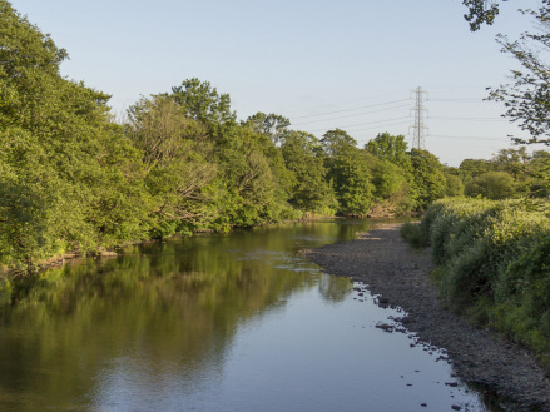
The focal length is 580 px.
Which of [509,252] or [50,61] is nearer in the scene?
[509,252]

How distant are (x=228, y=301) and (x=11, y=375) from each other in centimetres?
1212

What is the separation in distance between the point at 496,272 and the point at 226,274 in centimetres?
1689

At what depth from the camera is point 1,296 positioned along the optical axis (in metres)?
23.5

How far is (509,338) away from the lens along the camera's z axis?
18005 mm

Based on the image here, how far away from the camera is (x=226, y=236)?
59892 millimetres

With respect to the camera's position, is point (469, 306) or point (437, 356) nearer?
point (437, 356)

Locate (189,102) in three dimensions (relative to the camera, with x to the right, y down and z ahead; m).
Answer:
(-9.33, -11.32, 62.87)

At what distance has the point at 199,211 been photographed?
173ft

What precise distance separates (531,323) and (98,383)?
12.2m

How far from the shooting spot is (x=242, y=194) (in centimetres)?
6919

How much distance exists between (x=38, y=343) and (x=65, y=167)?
1223cm

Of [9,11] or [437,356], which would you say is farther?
[9,11]

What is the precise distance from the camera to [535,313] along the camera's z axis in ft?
56.9

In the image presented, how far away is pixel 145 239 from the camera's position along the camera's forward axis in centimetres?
5026

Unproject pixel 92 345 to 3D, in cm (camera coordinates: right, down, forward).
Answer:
(-597, 453, 1868)

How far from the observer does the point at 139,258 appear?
40163 millimetres

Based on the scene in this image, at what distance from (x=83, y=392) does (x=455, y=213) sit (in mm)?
24880

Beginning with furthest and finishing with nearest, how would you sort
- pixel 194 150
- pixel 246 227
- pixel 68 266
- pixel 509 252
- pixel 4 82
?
pixel 246 227, pixel 194 150, pixel 68 266, pixel 4 82, pixel 509 252

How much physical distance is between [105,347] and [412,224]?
131 feet

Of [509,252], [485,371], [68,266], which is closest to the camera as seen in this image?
[485,371]

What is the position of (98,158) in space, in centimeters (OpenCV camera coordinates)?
(-1145, -308, 3705)

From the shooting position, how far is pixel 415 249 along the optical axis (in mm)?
44777
